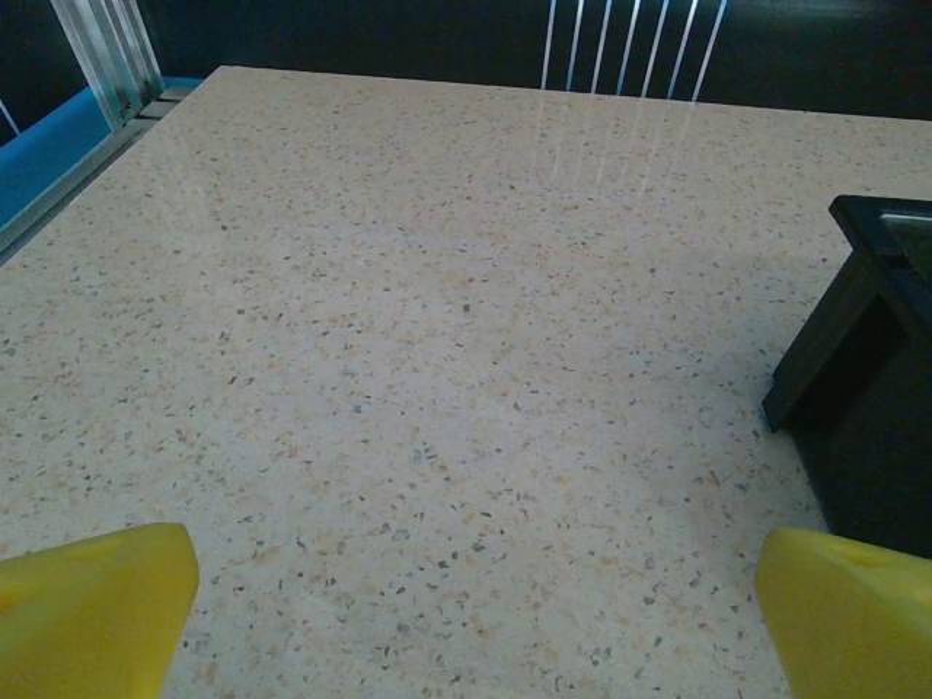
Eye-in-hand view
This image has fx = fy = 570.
Prompt: right of the claw: the black container @ (859, 395)? (Y/N)
Response: Y

Prompt: Along the tool's pointing axis, how far past the tip is the black container @ (859, 395)? No need to be exact. Reply in plain English.
Response: Roughly 8 centimeters.

